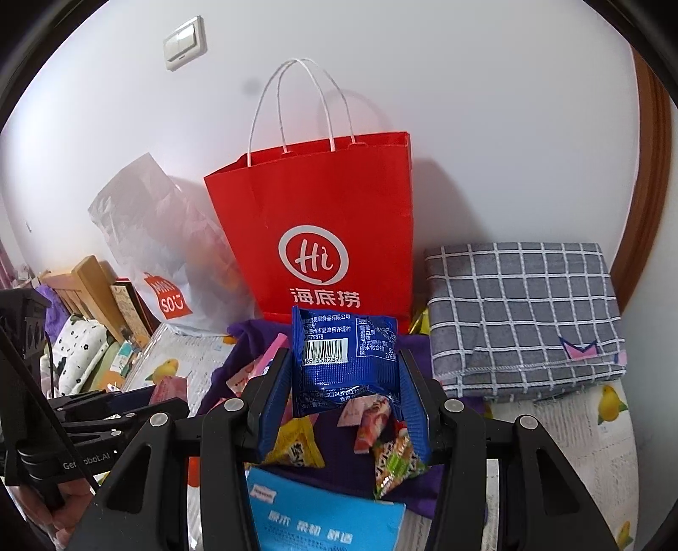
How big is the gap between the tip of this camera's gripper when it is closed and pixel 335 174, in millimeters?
176

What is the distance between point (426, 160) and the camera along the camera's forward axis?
1.008ft

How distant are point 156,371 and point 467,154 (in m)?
0.612

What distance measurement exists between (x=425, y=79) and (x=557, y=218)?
290mm

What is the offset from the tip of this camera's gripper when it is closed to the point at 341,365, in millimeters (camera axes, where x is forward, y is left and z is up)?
(-24, 2, 5)

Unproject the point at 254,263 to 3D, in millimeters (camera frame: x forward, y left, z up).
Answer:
(326, 117, 32)

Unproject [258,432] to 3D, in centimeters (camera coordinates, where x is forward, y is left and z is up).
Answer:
(6.6, 2.5, -4.2)

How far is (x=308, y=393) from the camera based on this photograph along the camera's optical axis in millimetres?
101

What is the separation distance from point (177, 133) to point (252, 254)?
269 millimetres

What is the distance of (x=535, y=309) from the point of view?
30.3cm

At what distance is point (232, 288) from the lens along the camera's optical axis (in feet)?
1.253

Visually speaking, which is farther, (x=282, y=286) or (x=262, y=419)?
(x=282, y=286)

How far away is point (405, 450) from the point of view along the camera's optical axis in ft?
0.652

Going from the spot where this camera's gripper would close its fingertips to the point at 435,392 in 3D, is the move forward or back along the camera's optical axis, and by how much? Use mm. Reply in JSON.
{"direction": "back", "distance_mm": 49}

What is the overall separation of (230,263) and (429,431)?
0.384 metres

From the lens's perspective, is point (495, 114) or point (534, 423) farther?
point (495, 114)

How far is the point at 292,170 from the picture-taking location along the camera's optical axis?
0.234m

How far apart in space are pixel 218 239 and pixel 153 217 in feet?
0.374

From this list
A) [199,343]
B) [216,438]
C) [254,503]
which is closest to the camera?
[216,438]

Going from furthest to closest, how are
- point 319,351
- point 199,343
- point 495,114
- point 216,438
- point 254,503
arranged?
point 199,343 > point 495,114 > point 254,503 > point 319,351 > point 216,438

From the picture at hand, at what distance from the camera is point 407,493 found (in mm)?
202

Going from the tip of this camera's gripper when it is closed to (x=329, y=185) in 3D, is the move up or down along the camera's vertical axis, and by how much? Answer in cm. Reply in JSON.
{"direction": "up", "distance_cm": 13.5}

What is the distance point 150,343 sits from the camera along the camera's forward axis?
44.1 cm

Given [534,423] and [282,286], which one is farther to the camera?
[282,286]

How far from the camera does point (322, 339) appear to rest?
0.113 meters

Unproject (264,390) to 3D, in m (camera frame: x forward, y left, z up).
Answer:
(0.082, 0.028, -0.035)

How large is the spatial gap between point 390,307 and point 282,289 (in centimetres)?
14.6
